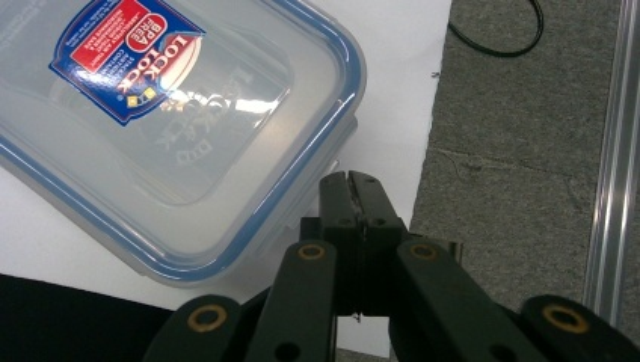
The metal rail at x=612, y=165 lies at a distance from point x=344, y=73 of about 41.7 inches.
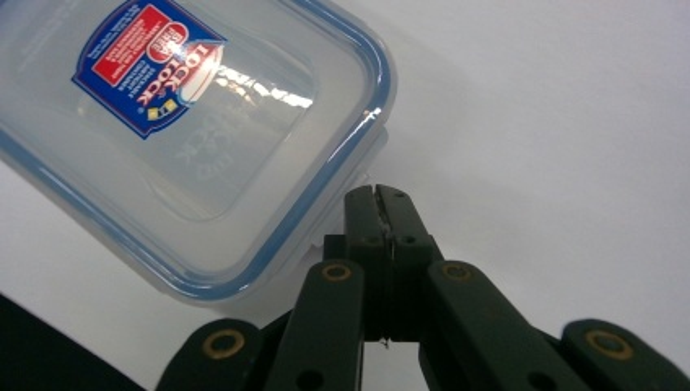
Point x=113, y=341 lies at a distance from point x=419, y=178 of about 6.3 inches.
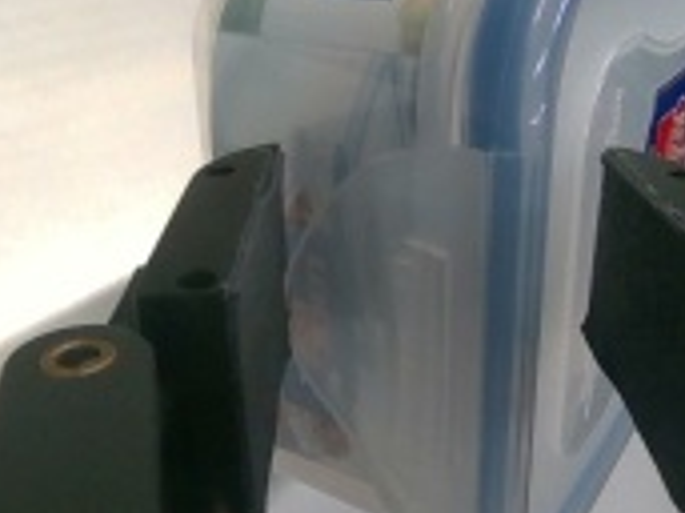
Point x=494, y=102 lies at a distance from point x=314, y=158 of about 1.4 inches.
